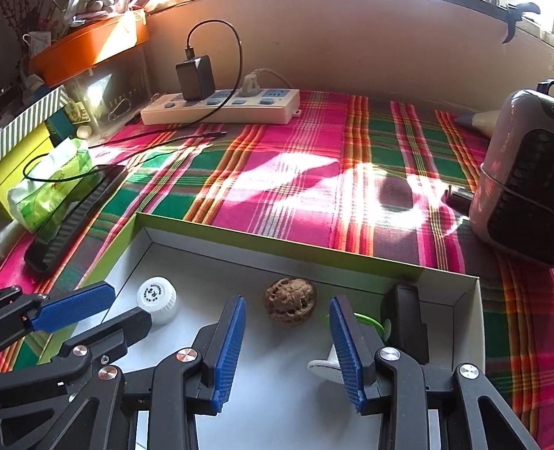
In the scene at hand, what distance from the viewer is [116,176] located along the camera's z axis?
0.270 meters

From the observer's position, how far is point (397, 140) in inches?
11.60

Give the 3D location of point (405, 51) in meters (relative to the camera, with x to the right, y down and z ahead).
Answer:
(0.201, -0.280, 0.333)

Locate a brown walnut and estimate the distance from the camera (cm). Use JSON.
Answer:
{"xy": [291, 301], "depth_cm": 13.8}

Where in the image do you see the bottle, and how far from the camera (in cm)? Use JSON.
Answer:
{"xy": [156, 300], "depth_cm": 15.3}

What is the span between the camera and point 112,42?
331 millimetres

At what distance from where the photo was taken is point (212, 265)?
18.9cm

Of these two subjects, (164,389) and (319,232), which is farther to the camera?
(319,232)

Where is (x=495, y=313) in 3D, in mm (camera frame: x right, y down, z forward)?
(154, 61, 138)

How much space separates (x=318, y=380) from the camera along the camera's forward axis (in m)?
0.129

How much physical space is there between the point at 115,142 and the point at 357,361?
17.72 inches

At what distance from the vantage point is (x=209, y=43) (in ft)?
1.386

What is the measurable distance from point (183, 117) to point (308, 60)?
230mm

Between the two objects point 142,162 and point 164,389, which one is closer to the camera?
point 164,389

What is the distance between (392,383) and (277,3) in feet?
1.659

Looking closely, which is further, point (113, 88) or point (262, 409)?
point (113, 88)

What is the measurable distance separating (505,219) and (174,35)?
1.962 feet

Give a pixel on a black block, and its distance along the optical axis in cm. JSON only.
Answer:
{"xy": [407, 321], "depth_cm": 12.2}

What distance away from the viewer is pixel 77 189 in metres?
0.278

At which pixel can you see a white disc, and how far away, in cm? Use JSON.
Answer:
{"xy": [324, 369], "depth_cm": 11.6}

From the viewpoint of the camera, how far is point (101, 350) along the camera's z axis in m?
0.092
